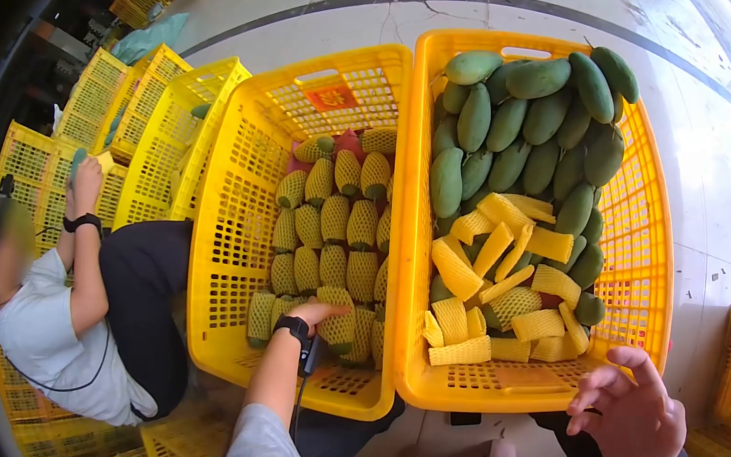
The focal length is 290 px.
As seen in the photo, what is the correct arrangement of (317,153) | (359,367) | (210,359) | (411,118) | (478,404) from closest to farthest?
(478,404) < (411,118) < (210,359) < (359,367) < (317,153)

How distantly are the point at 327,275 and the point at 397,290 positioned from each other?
0.324 metres

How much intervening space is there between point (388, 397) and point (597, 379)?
0.265 metres

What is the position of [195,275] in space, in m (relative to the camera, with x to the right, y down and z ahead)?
(-0.328, 0.081, 0.479)

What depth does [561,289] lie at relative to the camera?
44.8 cm

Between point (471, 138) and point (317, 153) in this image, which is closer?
point (471, 138)

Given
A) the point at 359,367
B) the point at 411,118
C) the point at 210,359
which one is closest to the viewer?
the point at 411,118

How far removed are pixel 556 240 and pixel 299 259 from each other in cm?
55.8

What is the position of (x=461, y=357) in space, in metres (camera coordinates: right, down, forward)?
(0.163, 0.220, 0.440)

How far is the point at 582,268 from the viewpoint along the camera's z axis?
18.23 inches

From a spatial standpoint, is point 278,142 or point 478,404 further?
point 278,142

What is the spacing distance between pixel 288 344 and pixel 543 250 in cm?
45.2

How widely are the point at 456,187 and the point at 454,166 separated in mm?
40

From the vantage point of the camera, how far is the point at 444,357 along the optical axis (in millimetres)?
438

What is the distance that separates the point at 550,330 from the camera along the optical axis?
0.415 metres

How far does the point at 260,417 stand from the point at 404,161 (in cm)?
35.4

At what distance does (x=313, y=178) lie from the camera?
69.8 cm

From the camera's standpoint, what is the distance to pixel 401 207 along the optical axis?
37.1 cm

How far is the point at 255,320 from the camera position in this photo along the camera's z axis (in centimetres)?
58.5

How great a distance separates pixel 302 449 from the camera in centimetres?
31.3

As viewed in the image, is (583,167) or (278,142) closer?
(583,167)

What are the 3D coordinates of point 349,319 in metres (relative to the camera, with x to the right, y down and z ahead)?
(-0.031, 0.164, 0.506)

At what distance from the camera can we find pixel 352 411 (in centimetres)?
33.1
